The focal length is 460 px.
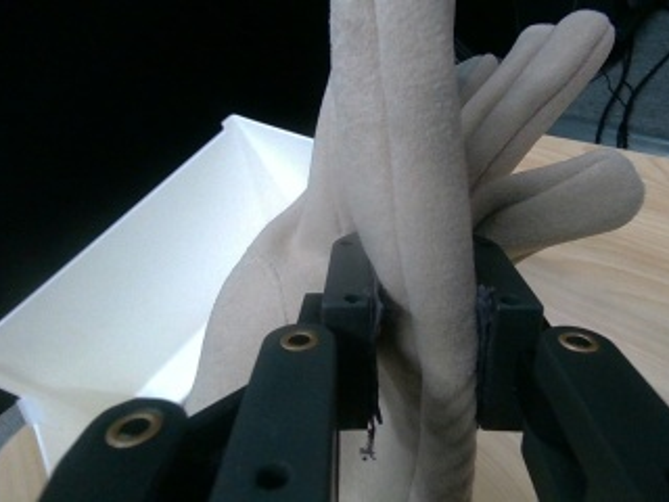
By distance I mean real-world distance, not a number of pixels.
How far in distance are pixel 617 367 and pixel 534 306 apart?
0.015 m

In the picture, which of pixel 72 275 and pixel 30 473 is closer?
pixel 72 275

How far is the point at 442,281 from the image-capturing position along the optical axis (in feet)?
0.267

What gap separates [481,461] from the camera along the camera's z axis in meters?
0.279

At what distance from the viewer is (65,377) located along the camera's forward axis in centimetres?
39.7

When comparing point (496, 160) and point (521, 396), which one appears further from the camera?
point (496, 160)

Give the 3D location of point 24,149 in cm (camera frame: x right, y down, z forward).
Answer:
(-45.6, -15.0, 69.9)

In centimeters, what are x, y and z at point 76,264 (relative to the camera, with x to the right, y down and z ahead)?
(-20.5, 1.1, 37.6)

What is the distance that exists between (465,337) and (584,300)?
280 mm

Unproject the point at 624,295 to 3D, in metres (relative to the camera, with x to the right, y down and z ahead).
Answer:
(0.203, 0.032, 0.303)

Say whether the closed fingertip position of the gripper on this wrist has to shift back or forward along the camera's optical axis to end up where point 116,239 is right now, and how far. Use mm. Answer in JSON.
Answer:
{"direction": "forward", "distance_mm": 277}

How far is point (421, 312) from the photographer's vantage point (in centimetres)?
8.3

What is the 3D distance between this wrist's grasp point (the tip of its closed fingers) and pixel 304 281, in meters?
0.060

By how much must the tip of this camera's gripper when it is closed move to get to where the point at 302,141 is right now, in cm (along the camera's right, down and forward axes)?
(-4.1, -9.2, 23.6)

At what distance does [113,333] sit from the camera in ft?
1.343

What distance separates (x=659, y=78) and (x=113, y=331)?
1.519m

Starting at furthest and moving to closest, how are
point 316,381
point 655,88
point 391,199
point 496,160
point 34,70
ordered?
1. point 655,88
2. point 34,70
3. point 496,160
4. point 391,199
5. point 316,381

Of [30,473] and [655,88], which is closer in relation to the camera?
[30,473]

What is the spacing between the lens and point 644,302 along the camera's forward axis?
294 millimetres

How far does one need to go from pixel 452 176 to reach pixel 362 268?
0.025 meters

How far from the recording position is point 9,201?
0.708 meters

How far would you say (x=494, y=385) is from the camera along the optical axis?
0.258ft

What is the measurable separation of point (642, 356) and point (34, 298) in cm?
43.8

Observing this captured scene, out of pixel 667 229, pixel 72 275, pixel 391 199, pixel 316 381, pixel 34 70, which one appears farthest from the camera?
pixel 34 70

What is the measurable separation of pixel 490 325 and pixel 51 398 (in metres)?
0.423

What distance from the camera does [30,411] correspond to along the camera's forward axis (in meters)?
0.367

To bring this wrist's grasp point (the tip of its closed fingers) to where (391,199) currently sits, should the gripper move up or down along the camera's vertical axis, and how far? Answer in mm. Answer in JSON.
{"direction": "up", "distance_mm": 18}
